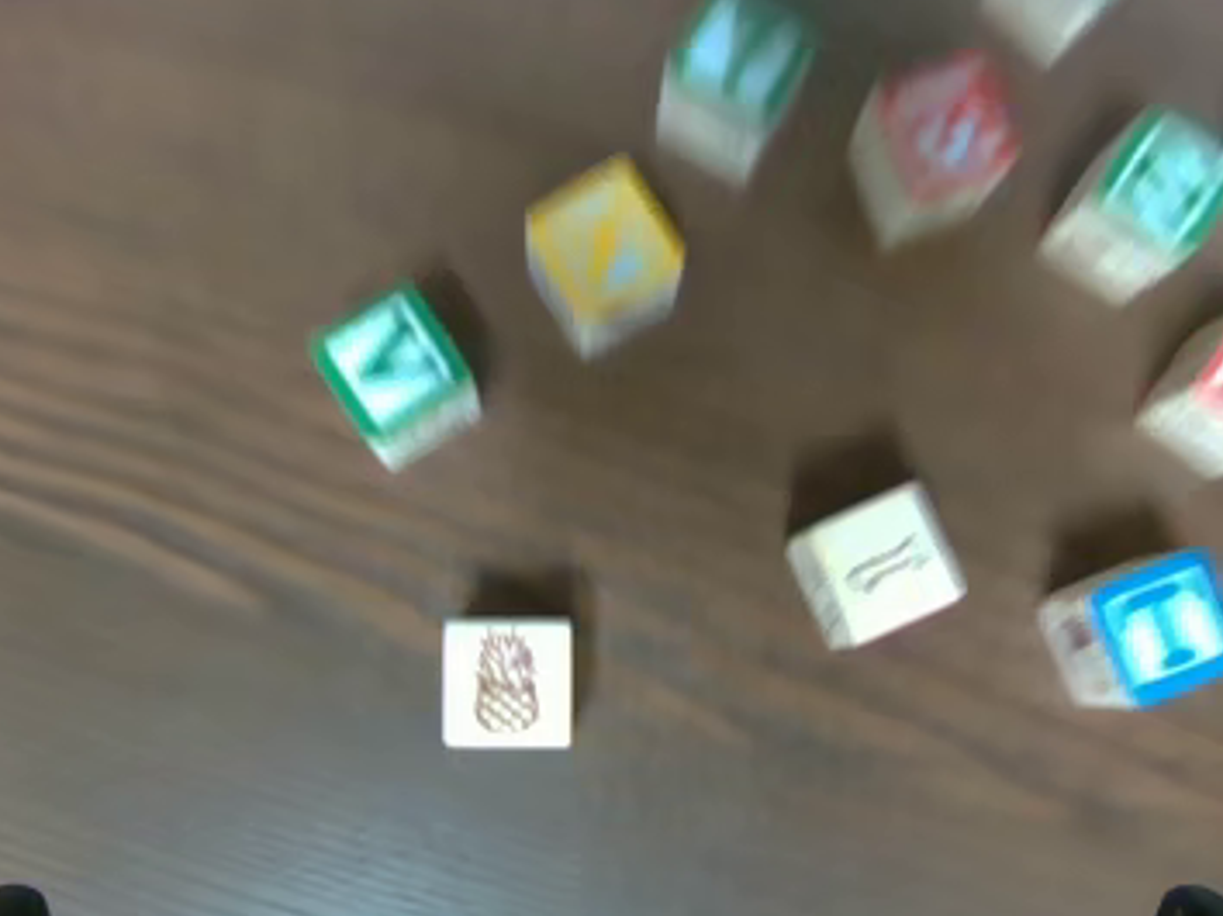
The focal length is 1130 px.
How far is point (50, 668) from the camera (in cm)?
29.6
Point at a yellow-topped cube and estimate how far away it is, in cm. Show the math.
Position in the image: (606, 254)
Edge pixels: (544, 292), (669, 218)
Size in the image = √((669 - 544)² + (292 - 218)²) = 145 px
True size ≈ 3.6 cm
Depth = focal length × true size / size in the image = 1130 × 3.6 / 145 = 28.1 cm
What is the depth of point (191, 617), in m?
0.299
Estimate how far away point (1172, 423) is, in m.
0.301
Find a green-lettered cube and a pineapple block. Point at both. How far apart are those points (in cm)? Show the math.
Green-lettered cube: at (392, 364), depth ≈ 27.5 cm
Pineapple block: at (506, 658), depth ≈ 26.8 cm
Offset in the image plane ≈ 7.7 cm
Depth offset = 27.5 - 26.8 = 0.7 cm
Total distance = √(offset in the image plane² + depth offset²) = √(7.7² + 0.7²) = 7.7 cm
